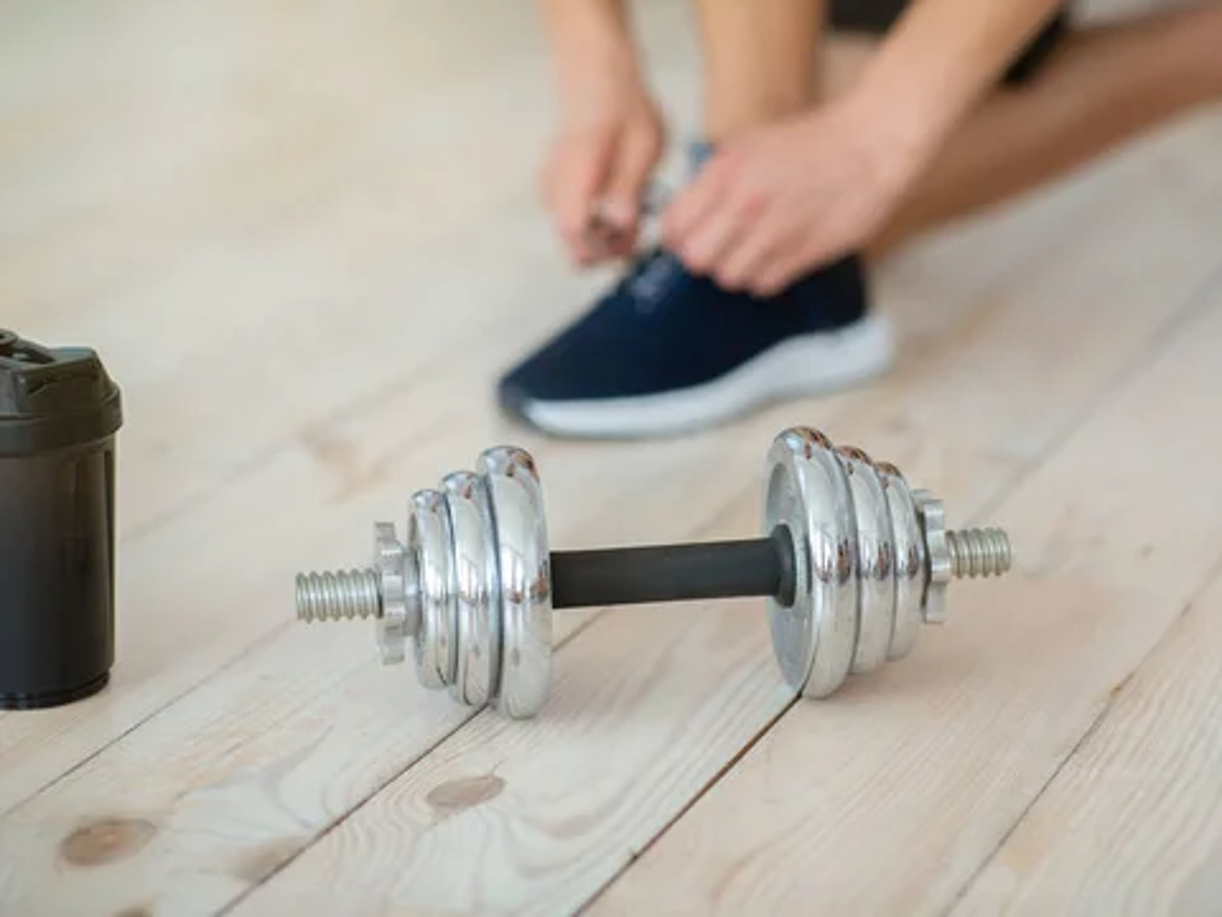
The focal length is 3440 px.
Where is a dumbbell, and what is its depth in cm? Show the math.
Pixel: (515, 582)
Endpoints: (296, 597), (1009, 551)
Apparent size = sqrt((1009 - 296)^2 + (597 - 551)^2) = 714 px
True size: about 38.6 cm
Depth = focal length * true size / apparent size = 3440 * 38.6 / 714 = 186.0 cm
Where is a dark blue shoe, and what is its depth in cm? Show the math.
Pixel: (698, 355)
Endpoints: (500, 390), (882, 319)
Apparent size = sqrt((882 - 500)^2 + (390 - 319)^2) = 389 px
True size: about 26.3 cm
Depth = focal length * true size / apparent size = 3440 * 26.3 / 389 = 232.6 cm
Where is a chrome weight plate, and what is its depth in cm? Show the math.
Pixel: (818, 561)
Endpoints: (805, 429), (821, 696)
Apparent size = sqrt((821 - 805)^2 + (696 - 429)^2) = 267 px
True size: about 14.6 cm
Depth = focal length * true size / apparent size = 3440 * 14.6 / 267 = 188.1 cm
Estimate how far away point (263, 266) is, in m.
2.644
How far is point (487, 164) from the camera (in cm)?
293.0
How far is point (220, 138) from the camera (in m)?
2.968
